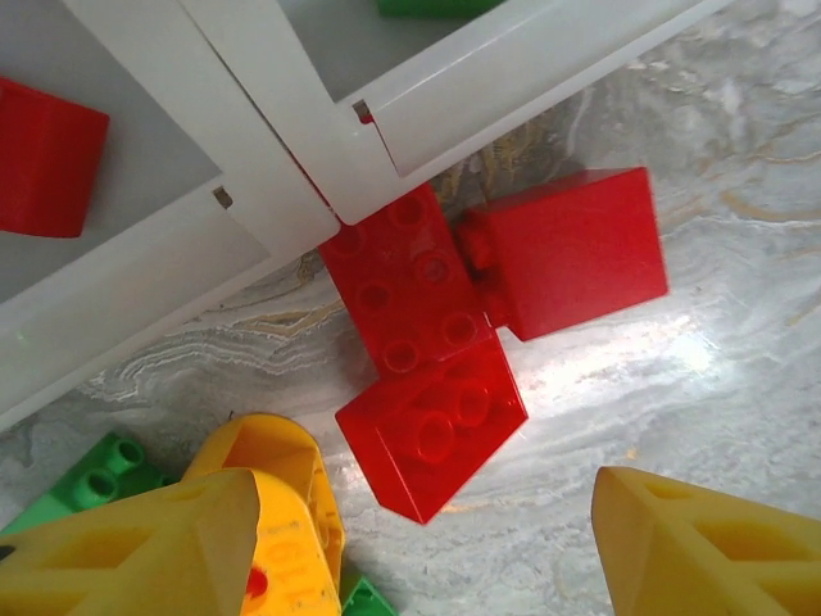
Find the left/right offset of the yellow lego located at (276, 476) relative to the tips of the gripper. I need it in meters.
0.036 left
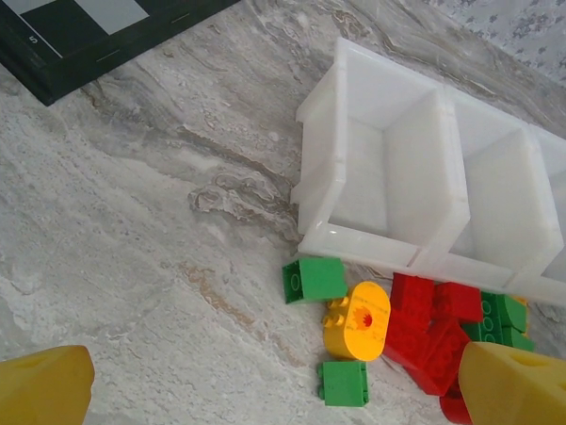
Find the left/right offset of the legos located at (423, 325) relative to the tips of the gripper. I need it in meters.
0.134 right
